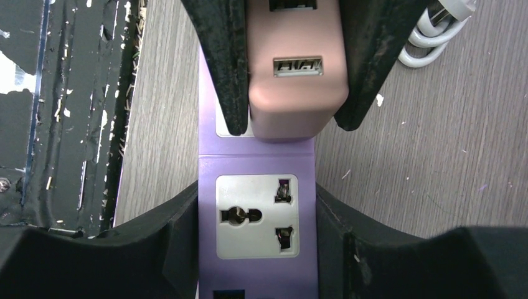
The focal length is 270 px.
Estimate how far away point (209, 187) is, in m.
0.111
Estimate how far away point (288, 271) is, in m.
0.108
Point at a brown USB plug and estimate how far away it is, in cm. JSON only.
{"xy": [296, 47], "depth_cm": 6.8}
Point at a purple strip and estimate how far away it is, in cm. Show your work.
Location: (272, 278)
Opposite edges: (199, 174), (314, 174)
Apparent span = 314 - 199 = 115 px
Physical span: about 4.8 cm
Distance = focal length * physical span / apparent span = 270 * 4.8 / 115 = 11.3 cm
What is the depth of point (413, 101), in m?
0.213
